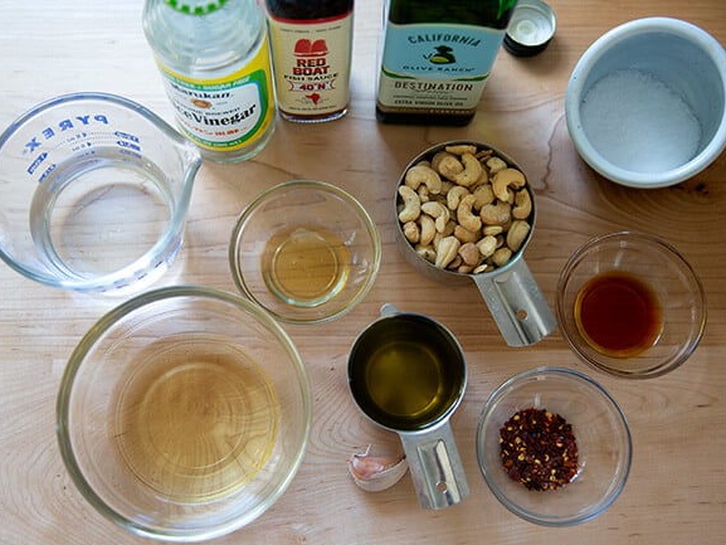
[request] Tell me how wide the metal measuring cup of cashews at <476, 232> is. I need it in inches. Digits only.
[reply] 3
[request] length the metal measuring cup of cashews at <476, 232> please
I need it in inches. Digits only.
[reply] 5
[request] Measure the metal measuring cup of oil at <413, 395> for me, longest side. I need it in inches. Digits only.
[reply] 5
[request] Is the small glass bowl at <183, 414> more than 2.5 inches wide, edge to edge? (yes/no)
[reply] yes
